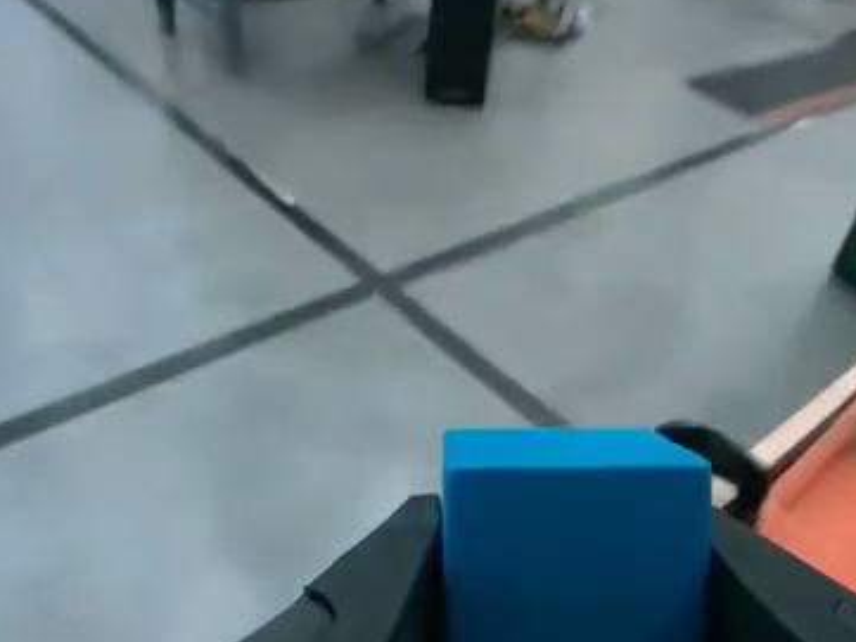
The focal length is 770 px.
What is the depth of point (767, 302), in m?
2.389
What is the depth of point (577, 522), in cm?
8.5
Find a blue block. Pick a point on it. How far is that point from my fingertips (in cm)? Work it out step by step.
Where the fingertips would meet: at (559, 537), depth: about 11.0 cm
Blue block: at (572, 572), depth: about 8.6 cm
Ahead = object depth - fingertip depth = 8.6 - 11.0 = -2.4 cm
Right of the fingertips: about -0.1 cm
Down from the fingertips: about 0.0 cm
Total distance = sqrt(ahead^2 + right^2 + down^2) = sqrt((-2.4)^2 + (-0.1)^2 + 0.0^2) = 2.4 cm
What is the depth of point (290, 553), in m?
1.514
